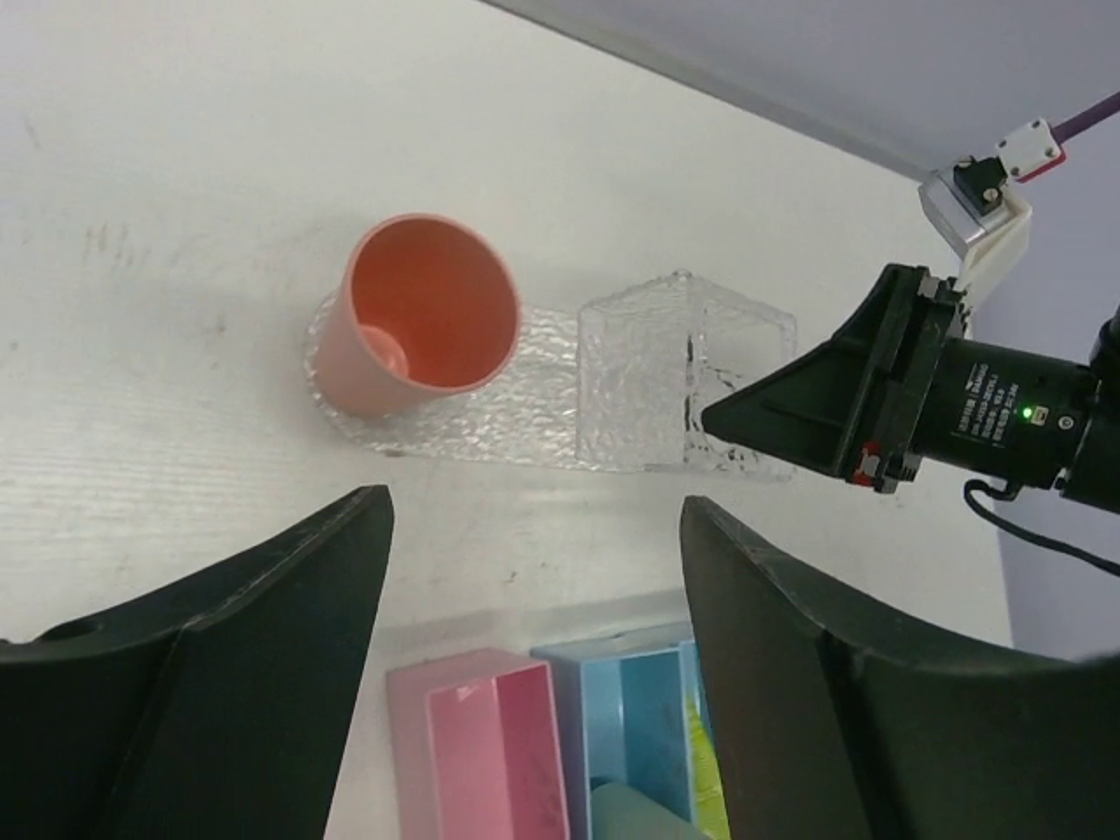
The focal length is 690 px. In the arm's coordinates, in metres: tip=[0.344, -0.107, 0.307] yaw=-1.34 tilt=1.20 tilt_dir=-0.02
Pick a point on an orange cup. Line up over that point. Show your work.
Orange cup: at (422, 328)
Going straight down, the gripper lands at: (280, 560)
Error right in the image ≈ 0.060 m
Error up in the image ≈ 0.138 m
Image right, in the arm's axes = (cos(yaw), sin(yaw)) = (cos(-1.34), sin(-1.34)) = (0.229, -0.973)
Image up, in the arm's axes = (-sin(yaw), cos(yaw)) = (0.973, 0.229)
Move = error right × image right + error up × image up = 0.060 × (0.229, -0.973) + 0.138 × (0.973, 0.229) = (0.148, -0.027) m
New position = tip + move = (0.344, -0.107) + (0.148, -0.027) = (0.492, -0.134) m
Distance to move = √(0.148² + (-0.027)²) = 0.150 m
Lined up before moving (within 0.02 m)? 0.150 ≥ 0.02, so no
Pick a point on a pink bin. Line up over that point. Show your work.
Pink bin: at (473, 716)
Going straight down, the gripper lands at: (280, 560)
Error right in the image ≈ 0.123 m
Error up in the image ≈ -0.093 m
Image right, in the arm's axes = (cos(yaw), sin(yaw)) = (cos(-1.34), sin(-1.34)) = (0.229, -0.973)
Image up, in the arm's axes = (-sin(yaw), cos(yaw)) = (0.973, 0.229)
Move = error right × image right + error up × image up = 0.123 × (0.229, -0.973) + (-0.093) × (0.973, 0.229) = (-0.062, -0.141) m
New position = tip + move = (0.344, -0.107) + (-0.062, -0.141) = (0.282, -0.248) m
Distance to move = √((-0.062)² + (-0.141)²) = 0.154 m
Lined up before moving (within 0.02 m)? 0.154 ≥ 0.02, so no
